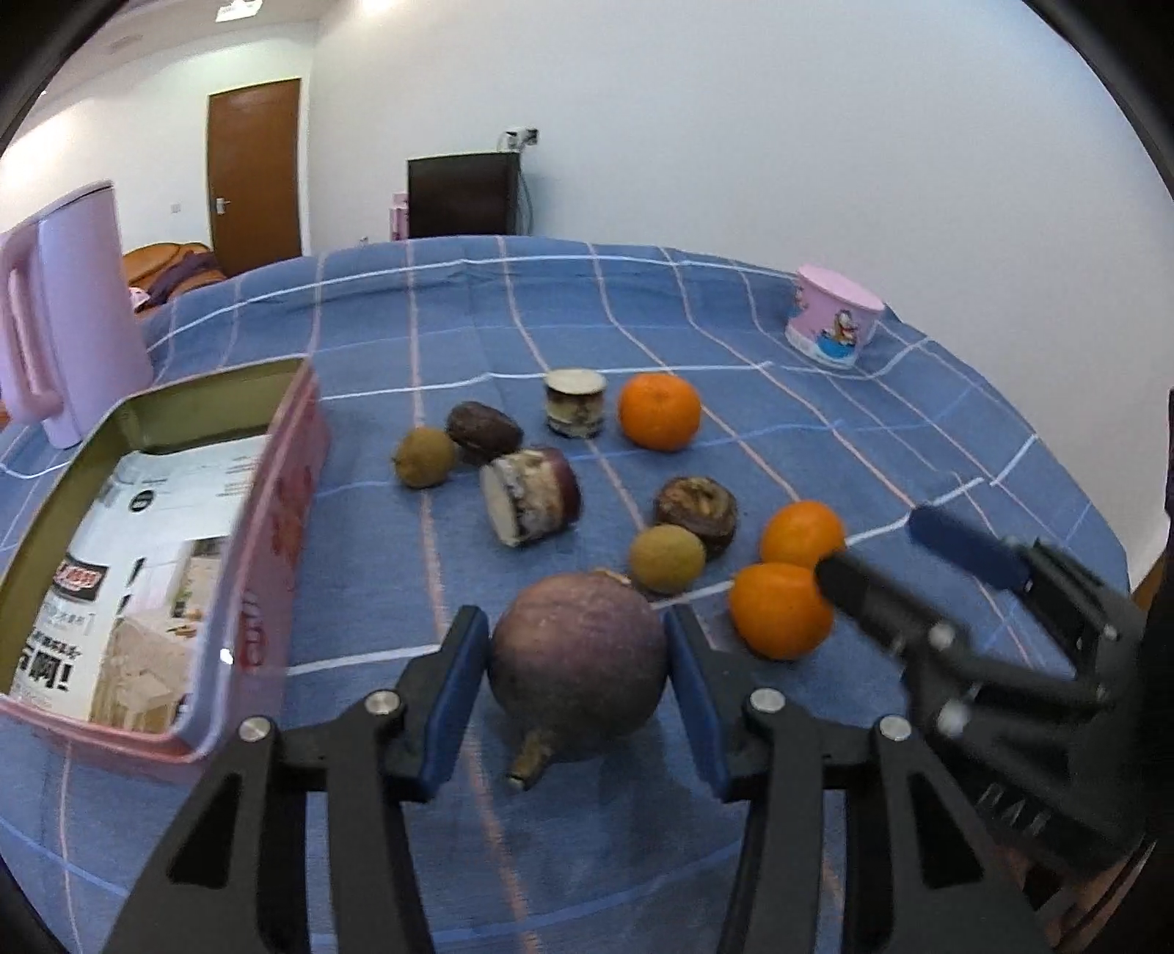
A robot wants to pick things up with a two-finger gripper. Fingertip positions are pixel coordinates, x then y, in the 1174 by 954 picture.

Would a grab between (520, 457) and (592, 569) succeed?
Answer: Yes

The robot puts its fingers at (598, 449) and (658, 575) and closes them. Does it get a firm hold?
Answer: No

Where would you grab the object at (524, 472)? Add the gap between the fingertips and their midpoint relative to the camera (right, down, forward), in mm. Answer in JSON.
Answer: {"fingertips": [[469, 530], [588, 494]], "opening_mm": 53, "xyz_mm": [-17, 4, 179]}

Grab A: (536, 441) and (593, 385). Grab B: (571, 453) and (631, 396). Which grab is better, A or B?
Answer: A

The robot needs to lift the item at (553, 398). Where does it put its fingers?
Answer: [[514, 432], [617, 393]]

